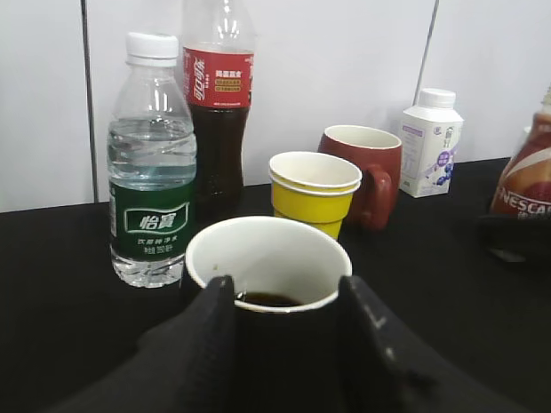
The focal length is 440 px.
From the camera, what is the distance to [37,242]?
1.171 ft

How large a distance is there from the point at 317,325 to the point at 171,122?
0.169 metres

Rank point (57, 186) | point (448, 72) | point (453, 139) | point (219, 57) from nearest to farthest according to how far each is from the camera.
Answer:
1. point (219, 57)
2. point (57, 186)
3. point (453, 139)
4. point (448, 72)

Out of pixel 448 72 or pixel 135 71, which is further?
pixel 448 72

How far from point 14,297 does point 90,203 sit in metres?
0.147

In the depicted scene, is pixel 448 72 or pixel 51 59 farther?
pixel 448 72

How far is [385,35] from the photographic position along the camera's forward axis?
0.511 m

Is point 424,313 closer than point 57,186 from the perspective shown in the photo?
Yes

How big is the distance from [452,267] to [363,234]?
82mm

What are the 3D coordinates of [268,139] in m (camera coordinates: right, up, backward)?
(-0.008, 0.076, -0.494)

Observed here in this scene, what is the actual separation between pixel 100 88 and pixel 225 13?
0.138 m

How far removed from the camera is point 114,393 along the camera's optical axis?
0.222 feet

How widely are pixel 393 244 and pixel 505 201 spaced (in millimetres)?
140

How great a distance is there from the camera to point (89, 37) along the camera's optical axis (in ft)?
1.251

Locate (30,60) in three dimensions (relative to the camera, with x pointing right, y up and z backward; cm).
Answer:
(-20.6, 12.3, -36.8)

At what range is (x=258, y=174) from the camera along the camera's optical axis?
1.660ft

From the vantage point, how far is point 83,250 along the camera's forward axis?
13.83 inches

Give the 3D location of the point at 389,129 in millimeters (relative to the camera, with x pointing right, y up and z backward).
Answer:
(151, 103, -577)

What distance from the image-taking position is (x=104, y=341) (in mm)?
264

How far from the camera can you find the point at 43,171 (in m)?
0.405

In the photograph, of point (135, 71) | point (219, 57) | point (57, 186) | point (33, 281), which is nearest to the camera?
point (135, 71)

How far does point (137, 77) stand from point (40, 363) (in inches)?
6.87

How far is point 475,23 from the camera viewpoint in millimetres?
571
